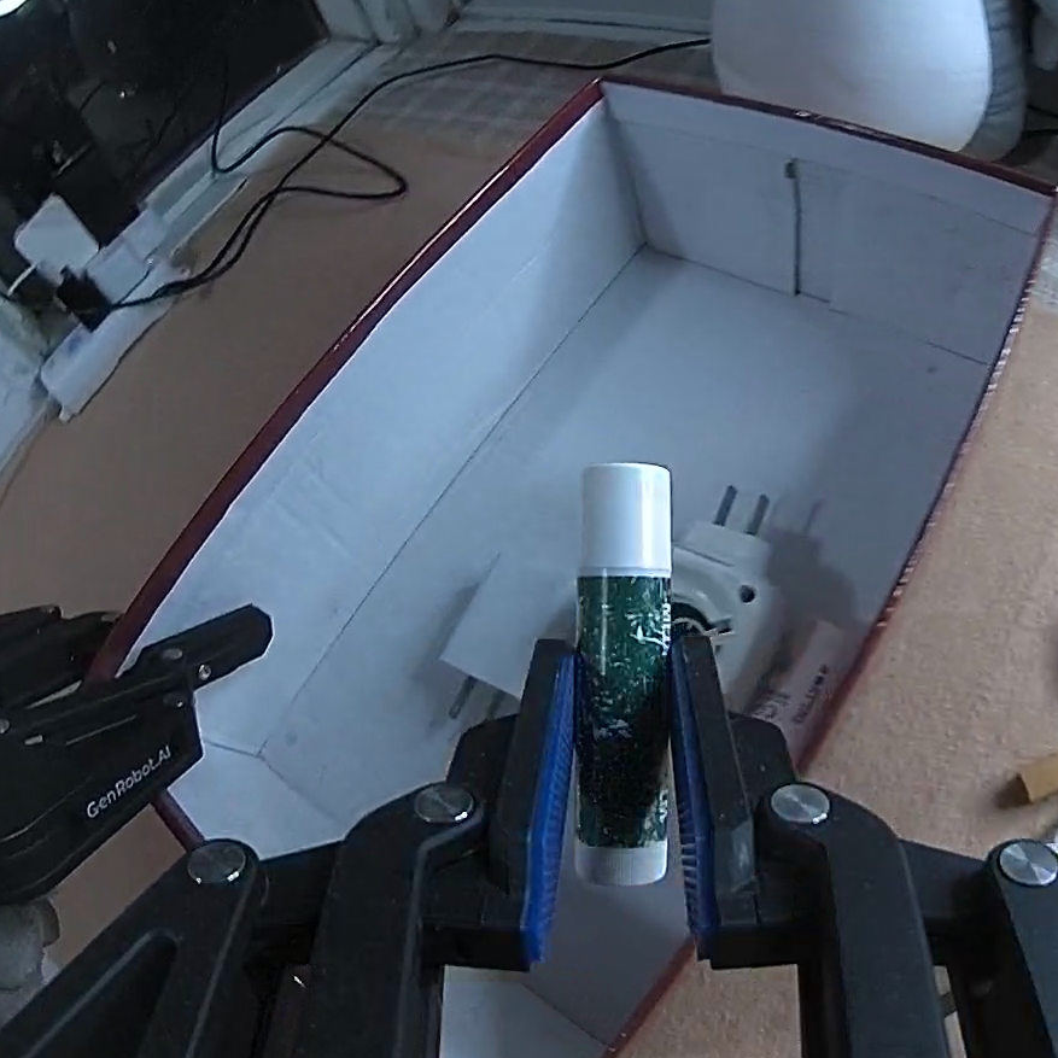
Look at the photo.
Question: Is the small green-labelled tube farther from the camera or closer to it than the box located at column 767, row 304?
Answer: Closer

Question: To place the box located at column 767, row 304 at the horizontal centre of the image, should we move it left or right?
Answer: Left

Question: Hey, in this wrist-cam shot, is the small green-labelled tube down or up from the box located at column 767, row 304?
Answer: Down

